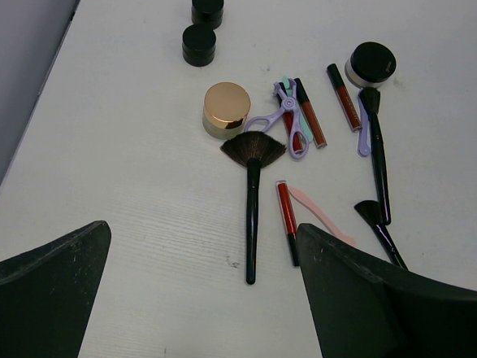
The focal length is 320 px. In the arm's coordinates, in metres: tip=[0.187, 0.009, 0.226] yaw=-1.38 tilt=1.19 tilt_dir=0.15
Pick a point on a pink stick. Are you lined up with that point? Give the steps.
Pink stick: pixel (321, 218)
Going straight down, the gripper lands at: (193, 267)
Error right in the picture ≈ 0.153 m
Error up in the picture ≈ 0.058 m
Picture right, in the arm's axes = (cos(yaw), sin(yaw)) = (cos(-1.38), sin(-1.38)) = (0.190, -0.982)
Picture up, in the arm's axes = (-sin(yaw), cos(yaw)) = (0.982, 0.190)
Move = error right × picture right + error up × picture up = 0.153 × (0.190, -0.982) + 0.058 × (0.982, 0.190) = (0.086, -0.139) m
New position = tip + move = (0.187, 0.009) + (0.086, -0.139) = (0.273, -0.130) m
Distance to move = √(0.086² + (-0.139)²) = 0.163 m
Lined up (within 0.02 m)? 0.163 ≥ 0.02, so no
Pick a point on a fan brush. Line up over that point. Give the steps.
Fan brush: pixel (253, 180)
Going straight down, the gripper lands at: (193, 267)
Error right in the picture ≈ 0.069 m
Error up in the picture ≈ 0.102 m
Picture right, in the arm's axes = (cos(yaw), sin(yaw)) = (cos(-1.38), sin(-1.38)) = (0.190, -0.982)
Picture up, in the arm's axes = (-sin(yaw), cos(yaw)) = (0.982, 0.190)
Move = error right × picture right + error up × picture up = 0.069 × (0.190, -0.982) + 0.102 × (0.982, 0.190) = (0.113, -0.048) m
New position = tip + move = (0.187, 0.009) + (0.113, -0.048) = (0.300, -0.039) m
Distance to move = √(0.113² + (-0.048)²) = 0.123 m
Lined up before moving (within 0.02 m)? 0.123 ≥ 0.02, so no
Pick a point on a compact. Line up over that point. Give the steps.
Compact: pixel (225, 107)
Going straight down, the gripper lands at: (193, 267)
Error right in the picture ≈ 0.032 m
Error up in the picture ≈ 0.177 m
Picture right, in the arm's axes = (cos(yaw), sin(yaw)) = (cos(-1.38), sin(-1.38)) = (0.190, -0.982)
Picture up, in the arm's axes = (-sin(yaw), cos(yaw)) = (0.982, 0.190)
Move = error right × picture right + error up × picture up = 0.032 × (0.190, -0.982) + 0.177 × (0.982, 0.190) = (0.180, 0.002) m
New position = tip + move = (0.187, 0.009) + (0.180, 0.002) = (0.367, 0.011) m
Distance to move = √(0.180² + 0.002²) = 0.180 m
Lined up before moving (within 0.02 m)? 0.180 ≥ 0.02, so no
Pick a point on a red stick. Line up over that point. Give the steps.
Red stick: pixel (285, 211)
Going straight down, the gripper lands at: (193, 267)
Error right in the picture ≈ 0.107 m
Error up in the picture ≈ 0.065 m
Picture right, in the arm's axes = (cos(yaw), sin(yaw)) = (cos(-1.38), sin(-1.38)) = (0.190, -0.982)
Picture up, in the arm's axes = (-sin(yaw), cos(yaw)) = (0.982, 0.190)
Move = error right × picture right + error up × picture up = 0.107 × (0.190, -0.982) + 0.065 × (0.982, 0.190) = (0.084, -0.093) m
New position = tip + move = (0.187, 0.009) + (0.084, -0.093) = (0.271, -0.084) m
Distance to move = √(0.084² + (-0.093)²) = 0.125 m
Lined up before moving (within 0.02 m)? 0.125 ≥ 0.02, so no
